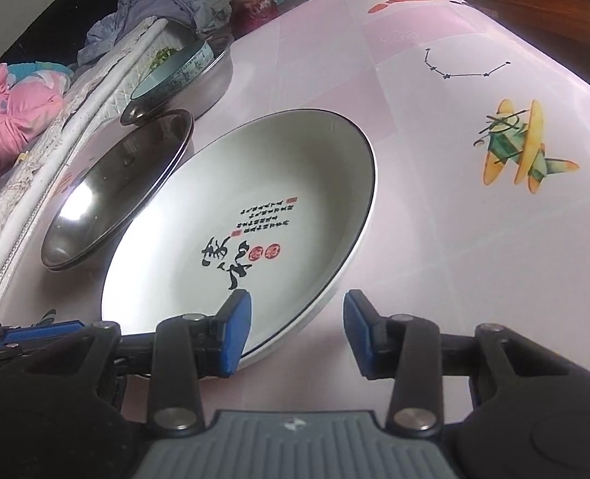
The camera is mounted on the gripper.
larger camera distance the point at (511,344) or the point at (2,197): point at (2,197)
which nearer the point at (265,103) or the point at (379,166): point at (379,166)
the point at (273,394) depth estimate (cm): 18
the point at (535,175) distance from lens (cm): 17
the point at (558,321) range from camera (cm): 13
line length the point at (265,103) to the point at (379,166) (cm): 18
